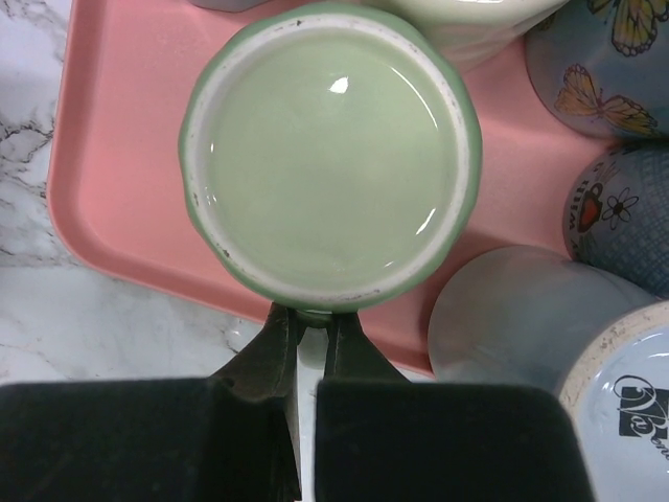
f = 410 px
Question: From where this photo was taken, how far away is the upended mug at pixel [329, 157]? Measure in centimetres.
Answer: 10.2 centimetres.

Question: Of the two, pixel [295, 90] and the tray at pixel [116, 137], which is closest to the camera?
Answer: Pixel [295, 90].

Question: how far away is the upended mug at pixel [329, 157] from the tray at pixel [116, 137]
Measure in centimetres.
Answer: 13.9 centimetres.

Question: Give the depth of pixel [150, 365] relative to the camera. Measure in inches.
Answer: 8.7 inches.

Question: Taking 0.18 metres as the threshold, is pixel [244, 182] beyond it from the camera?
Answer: Nope.

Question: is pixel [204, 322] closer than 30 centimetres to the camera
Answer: Yep.

